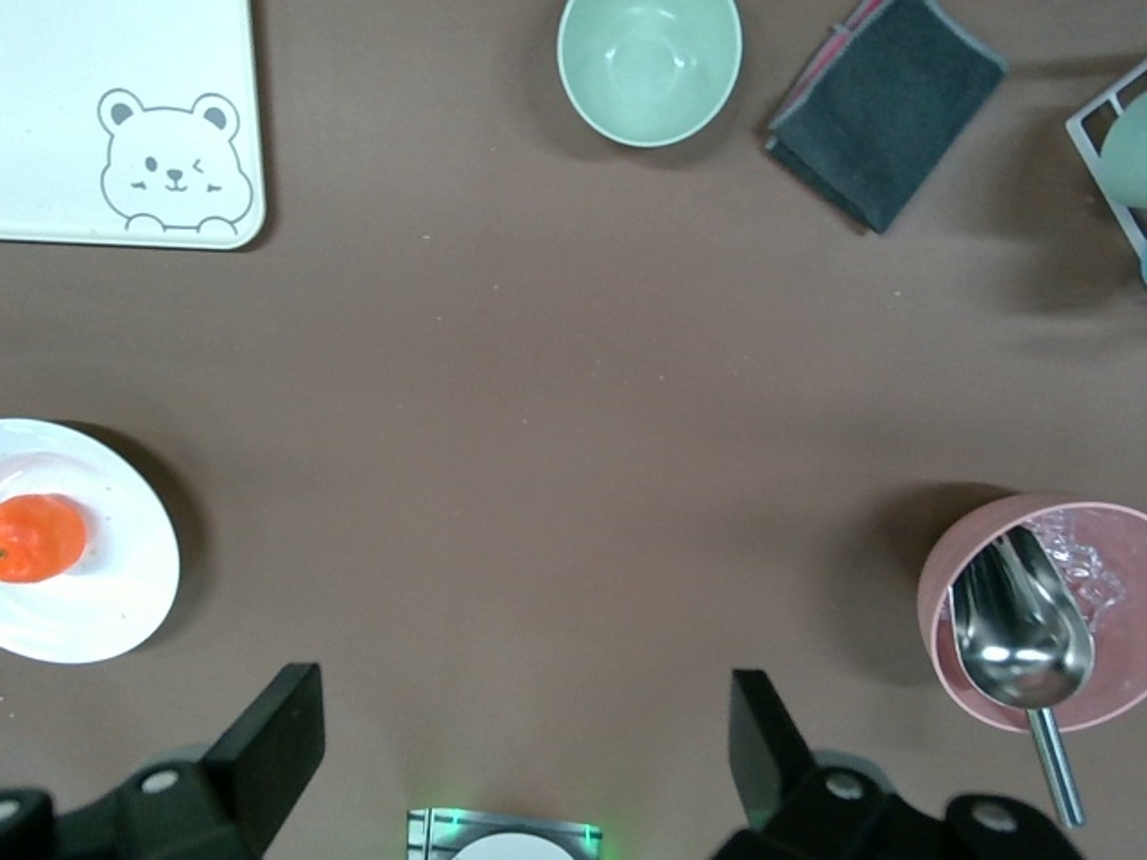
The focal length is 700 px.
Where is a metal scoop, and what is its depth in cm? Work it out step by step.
Location: (1022, 649)
Endpoints: (996, 703), (1094, 651)
Apparent size = √((1094 − 996)² + (703 − 651)²) = 111 px
Real size ≈ 8.3 cm
Depth = focal length × real size / apparent size = 700 × 8.3 / 111 = 52.3 cm
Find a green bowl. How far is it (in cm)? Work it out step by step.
Location: (647, 65)
Endpoints: (560, 74), (739, 74)
Apparent size = 739 − 560 = 179 px
Real size ≈ 12.0 cm
Depth = focal length × real size / apparent size = 700 × 12.0 / 179 = 46.9 cm
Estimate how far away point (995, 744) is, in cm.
66.0
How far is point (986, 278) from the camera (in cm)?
54.0
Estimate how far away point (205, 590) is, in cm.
62.8
